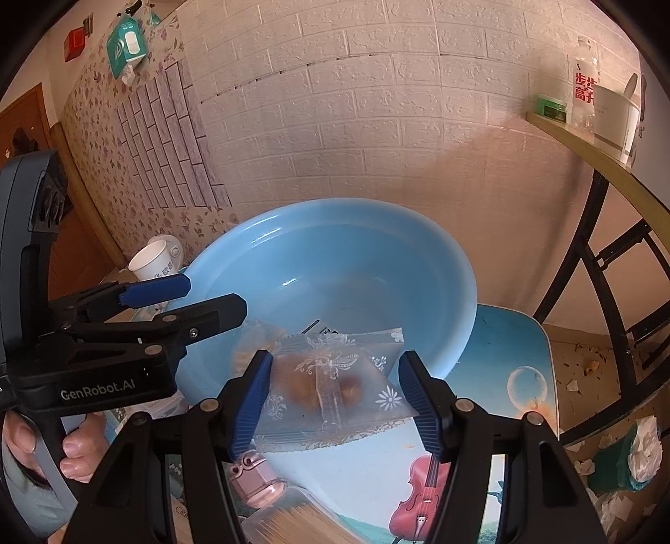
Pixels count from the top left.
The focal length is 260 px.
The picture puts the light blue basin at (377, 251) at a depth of 28cm.
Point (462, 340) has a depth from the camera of 13cm.
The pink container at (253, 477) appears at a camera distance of 15cm.
